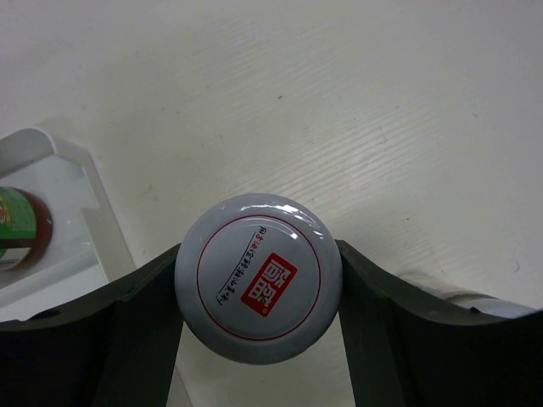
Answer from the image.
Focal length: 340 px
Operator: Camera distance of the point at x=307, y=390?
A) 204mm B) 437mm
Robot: A)
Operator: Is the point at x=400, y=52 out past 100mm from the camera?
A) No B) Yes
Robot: B)
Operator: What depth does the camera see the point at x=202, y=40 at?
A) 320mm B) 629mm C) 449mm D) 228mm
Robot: D)
